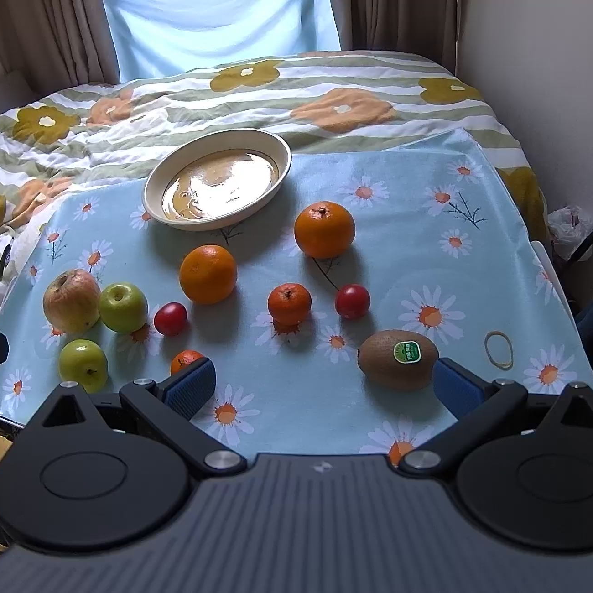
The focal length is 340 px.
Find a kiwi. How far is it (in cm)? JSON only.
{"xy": [378, 363], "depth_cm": 26.0}
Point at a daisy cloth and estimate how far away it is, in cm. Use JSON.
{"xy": [442, 254], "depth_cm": 35.4}
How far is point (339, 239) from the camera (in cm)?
33.1
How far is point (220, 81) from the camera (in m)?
1.057
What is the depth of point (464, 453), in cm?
5.9
